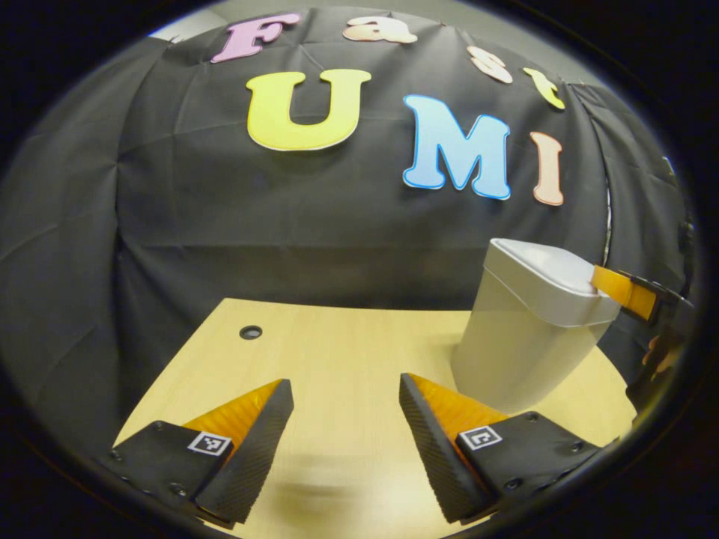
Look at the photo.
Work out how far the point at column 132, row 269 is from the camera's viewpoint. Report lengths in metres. About 0.659 metres.
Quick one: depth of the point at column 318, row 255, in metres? About 0.681 metres.
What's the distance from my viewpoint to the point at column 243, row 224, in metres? About 0.640 metres.
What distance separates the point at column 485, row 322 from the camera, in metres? About 0.365 metres.
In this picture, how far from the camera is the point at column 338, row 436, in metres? About 0.291 metres.
